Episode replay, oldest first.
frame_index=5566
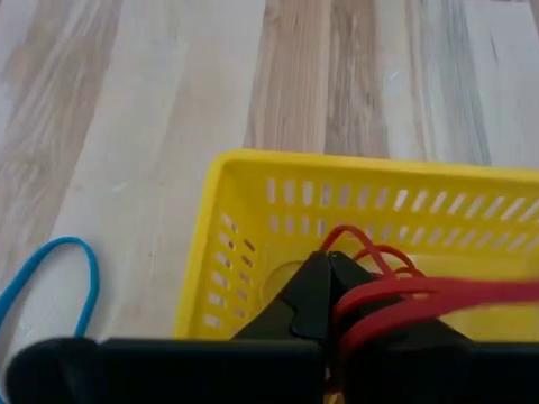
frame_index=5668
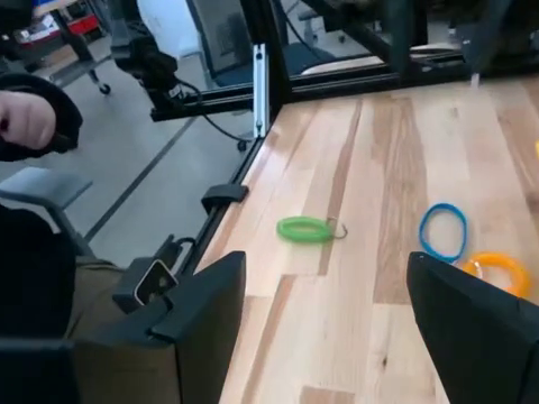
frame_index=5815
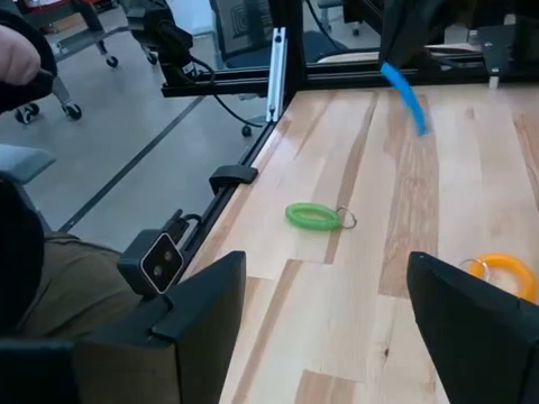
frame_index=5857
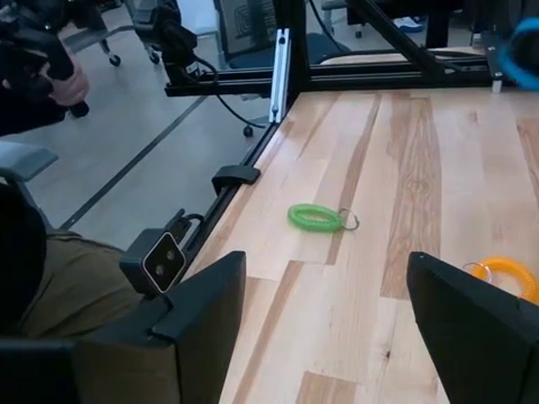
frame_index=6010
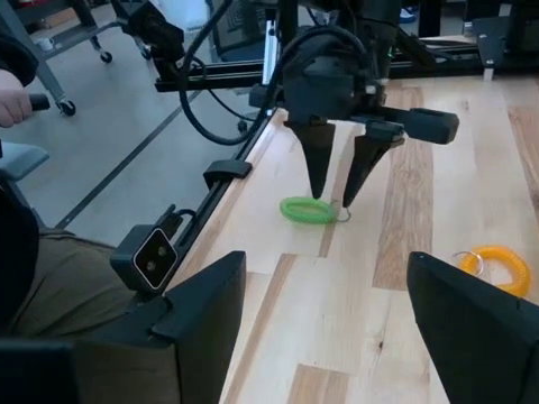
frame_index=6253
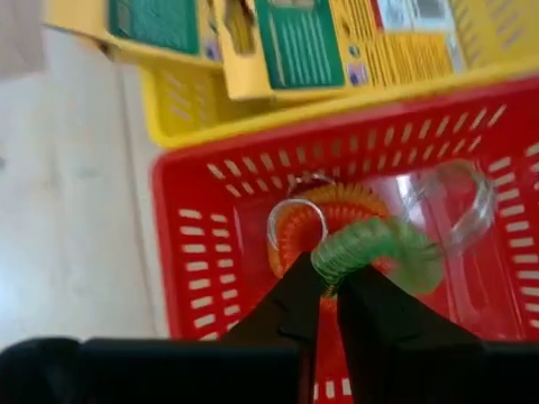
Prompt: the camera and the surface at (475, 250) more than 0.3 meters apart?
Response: No.

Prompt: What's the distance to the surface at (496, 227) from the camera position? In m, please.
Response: About 0.163 meters.

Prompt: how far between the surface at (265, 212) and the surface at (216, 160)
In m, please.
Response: About 0.047 meters.

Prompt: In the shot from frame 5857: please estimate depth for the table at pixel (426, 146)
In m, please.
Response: About 0.445 meters.

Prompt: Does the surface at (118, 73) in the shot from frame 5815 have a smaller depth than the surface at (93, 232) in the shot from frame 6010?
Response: No.

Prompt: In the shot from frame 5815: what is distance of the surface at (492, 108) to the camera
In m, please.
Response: About 0.471 meters.

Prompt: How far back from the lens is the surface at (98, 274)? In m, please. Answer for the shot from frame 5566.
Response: About 0.173 meters.

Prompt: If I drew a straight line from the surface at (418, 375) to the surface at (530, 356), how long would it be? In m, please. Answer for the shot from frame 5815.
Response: About 0.215 meters.

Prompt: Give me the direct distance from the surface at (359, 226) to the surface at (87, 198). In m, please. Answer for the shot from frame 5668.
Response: About 2.459 meters.

